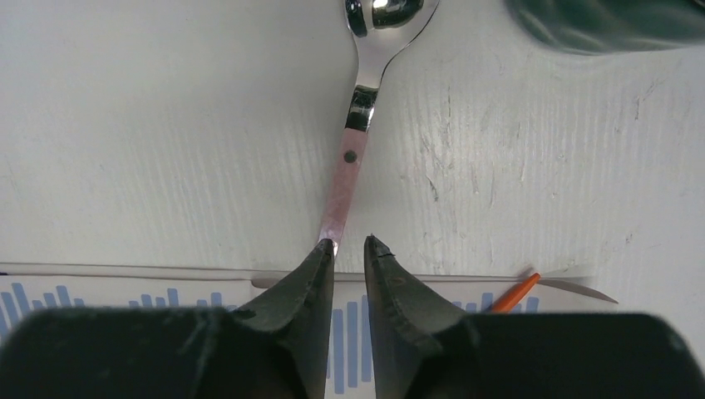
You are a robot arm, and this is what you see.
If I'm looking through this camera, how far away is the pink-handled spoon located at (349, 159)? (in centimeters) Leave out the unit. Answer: 17.7
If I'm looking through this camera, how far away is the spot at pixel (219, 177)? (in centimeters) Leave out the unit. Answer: 18.4
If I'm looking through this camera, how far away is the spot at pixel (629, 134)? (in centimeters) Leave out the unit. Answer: 17.0
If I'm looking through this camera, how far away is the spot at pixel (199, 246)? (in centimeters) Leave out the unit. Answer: 19.6
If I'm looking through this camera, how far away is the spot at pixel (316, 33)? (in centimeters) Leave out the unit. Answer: 16.2
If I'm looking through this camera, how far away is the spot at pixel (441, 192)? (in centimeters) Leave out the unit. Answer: 18.2
